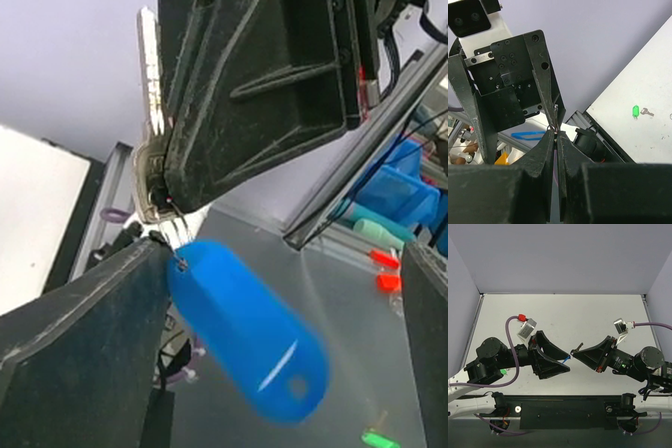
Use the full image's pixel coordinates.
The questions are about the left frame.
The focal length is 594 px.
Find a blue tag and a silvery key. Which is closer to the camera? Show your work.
Blue tag: pixel (252, 334), depth ≈ 13.4 cm
Silvery key: pixel (147, 74), depth ≈ 16.2 cm
Compare the depths: 13.4 < 16.2
Closer to the camera: blue tag
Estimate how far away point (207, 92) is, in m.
0.157
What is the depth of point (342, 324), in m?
0.844
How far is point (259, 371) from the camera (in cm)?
13.1
